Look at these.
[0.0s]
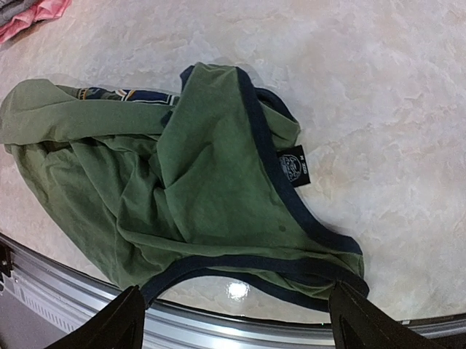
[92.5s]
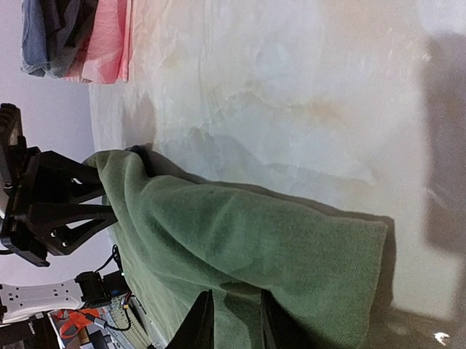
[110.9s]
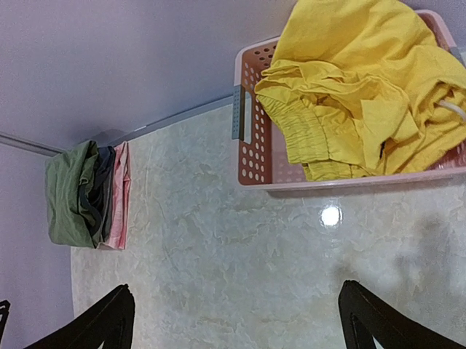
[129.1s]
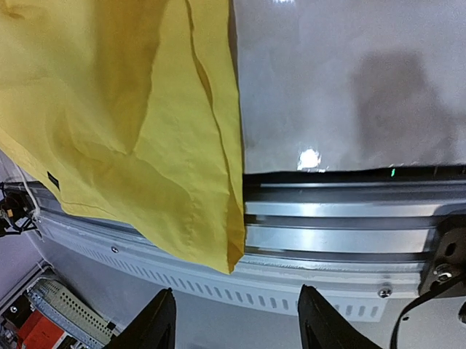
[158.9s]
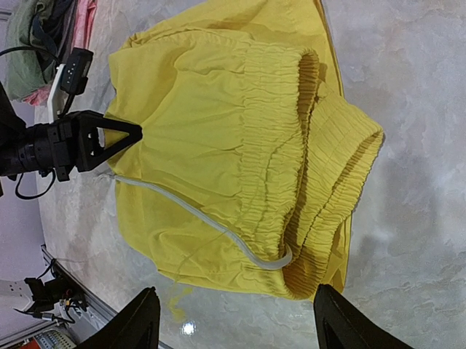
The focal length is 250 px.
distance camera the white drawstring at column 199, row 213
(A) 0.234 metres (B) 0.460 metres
A
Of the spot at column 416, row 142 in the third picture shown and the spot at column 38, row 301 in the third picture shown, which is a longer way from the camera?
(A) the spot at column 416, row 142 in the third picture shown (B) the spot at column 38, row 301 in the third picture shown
B
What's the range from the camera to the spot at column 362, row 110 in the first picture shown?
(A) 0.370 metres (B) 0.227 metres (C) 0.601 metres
B
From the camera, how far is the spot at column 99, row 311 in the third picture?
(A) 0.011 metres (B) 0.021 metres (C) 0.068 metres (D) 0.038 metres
C
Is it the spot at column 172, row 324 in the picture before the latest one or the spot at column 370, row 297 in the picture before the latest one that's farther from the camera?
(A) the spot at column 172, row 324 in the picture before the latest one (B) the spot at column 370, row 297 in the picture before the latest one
B
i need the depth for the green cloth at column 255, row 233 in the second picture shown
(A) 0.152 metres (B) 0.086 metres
B
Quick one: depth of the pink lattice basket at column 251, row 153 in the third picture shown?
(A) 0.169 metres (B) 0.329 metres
B
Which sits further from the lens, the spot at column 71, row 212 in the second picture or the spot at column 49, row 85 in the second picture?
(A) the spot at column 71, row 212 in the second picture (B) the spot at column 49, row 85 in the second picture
B
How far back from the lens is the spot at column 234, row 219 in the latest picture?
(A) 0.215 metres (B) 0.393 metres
A
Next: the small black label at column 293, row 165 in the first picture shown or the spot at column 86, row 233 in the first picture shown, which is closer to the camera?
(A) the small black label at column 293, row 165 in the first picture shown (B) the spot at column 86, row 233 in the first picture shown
A
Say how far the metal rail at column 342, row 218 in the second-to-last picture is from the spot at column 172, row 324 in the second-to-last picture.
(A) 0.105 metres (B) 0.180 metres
A
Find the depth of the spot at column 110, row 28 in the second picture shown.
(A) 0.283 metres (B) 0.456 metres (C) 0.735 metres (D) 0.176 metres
D
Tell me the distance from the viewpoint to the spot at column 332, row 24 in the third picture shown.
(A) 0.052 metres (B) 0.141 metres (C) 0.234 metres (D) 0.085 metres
C
